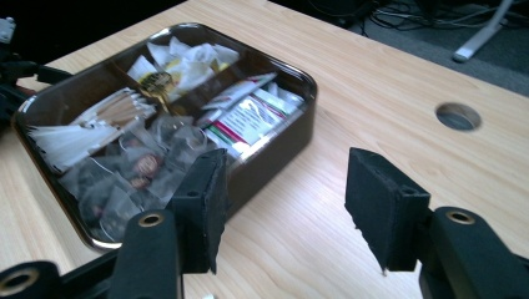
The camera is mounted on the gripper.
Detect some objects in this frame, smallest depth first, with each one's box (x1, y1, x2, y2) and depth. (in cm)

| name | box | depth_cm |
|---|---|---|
| white paper packet | [205, 90, 297, 158] | 27.2 |
| brown plastic tray | [12, 24, 317, 250] | 32.0 |

